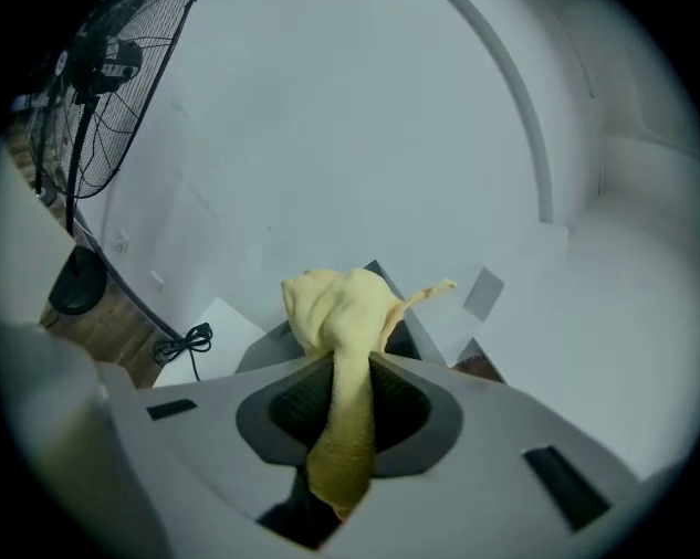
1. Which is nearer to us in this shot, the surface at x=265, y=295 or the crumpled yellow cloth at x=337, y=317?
the crumpled yellow cloth at x=337, y=317
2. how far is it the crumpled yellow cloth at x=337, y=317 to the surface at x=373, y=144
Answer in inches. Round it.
approx. 20 inches
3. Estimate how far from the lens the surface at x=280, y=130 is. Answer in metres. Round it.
approx. 0.36 metres
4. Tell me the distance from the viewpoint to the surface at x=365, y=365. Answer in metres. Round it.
approx. 0.10 metres
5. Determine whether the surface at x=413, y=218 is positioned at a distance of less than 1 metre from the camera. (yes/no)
yes
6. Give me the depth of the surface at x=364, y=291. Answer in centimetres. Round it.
approx. 12 centimetres
